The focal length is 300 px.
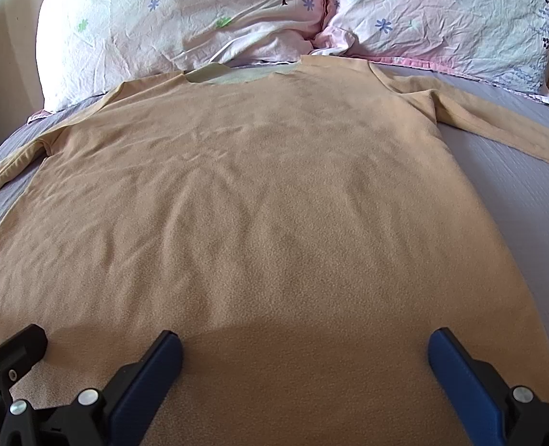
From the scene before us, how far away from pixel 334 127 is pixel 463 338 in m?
0.18

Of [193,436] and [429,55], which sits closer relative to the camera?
[193,436]

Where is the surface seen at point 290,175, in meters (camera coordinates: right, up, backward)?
(0.010, 0.030, -0.183)

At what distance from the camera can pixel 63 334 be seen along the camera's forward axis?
0.388 ft

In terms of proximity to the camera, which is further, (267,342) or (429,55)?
(429,55)

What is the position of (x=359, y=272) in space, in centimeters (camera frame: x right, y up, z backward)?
(3.9, -2.3, -13.0)

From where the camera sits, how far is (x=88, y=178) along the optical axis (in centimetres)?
21.2

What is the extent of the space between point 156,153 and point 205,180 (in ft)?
0.23

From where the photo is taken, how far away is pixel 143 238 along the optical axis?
0.16 m

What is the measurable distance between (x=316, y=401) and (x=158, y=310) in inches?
3.16

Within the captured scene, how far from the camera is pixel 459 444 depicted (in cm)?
6.9

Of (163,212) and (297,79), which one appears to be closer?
(163,212)

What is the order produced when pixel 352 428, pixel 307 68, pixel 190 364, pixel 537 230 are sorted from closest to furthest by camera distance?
1. pixel 352 428
2. pixel 190 364
3. pixel 537 230
4. pixel 307 68

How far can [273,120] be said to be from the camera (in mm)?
239

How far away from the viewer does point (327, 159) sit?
19.4 centimetres

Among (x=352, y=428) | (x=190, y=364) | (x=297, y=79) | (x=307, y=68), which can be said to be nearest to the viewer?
(x=352, y=428)

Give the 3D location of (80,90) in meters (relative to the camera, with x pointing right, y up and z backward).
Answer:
(-0.357, 0.248, -0.414)

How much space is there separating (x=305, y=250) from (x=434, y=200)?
8.9 cm

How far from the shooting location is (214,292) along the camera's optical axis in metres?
0.13

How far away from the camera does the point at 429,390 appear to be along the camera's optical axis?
0.288ft

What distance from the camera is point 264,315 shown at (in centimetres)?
12.0

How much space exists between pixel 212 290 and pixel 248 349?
3.3cm

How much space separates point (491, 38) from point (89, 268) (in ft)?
1.95
